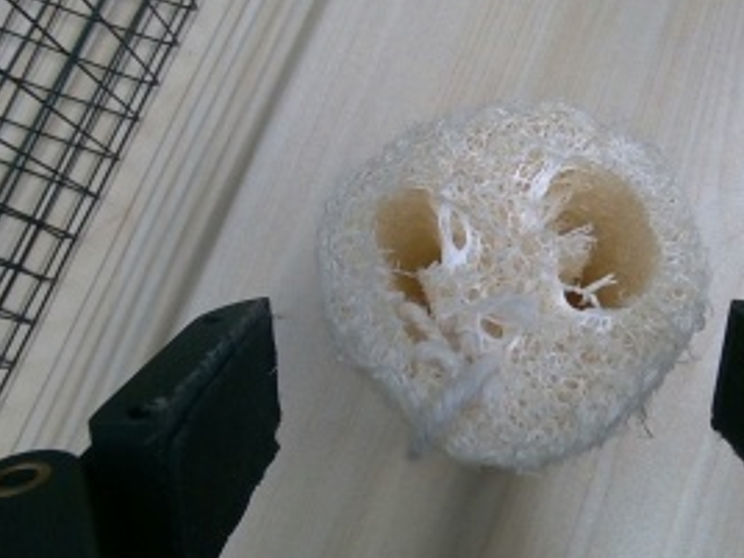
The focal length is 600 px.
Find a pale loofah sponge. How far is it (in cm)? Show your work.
Location: (514, 273)
Opposite edges: (378, 381), (662, 167)
Span in the image = √((662 − 378)² + (381 − 167)²) = 356 px
Physical span ≈ 5.8 cm
Distance from the camera = focal length × physical span ÷ span in the image = 600 × 5.8 ÷ 356 = 9.8 cm
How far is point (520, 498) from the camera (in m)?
0.163
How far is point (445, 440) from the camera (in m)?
0.083
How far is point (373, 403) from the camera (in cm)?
16.8
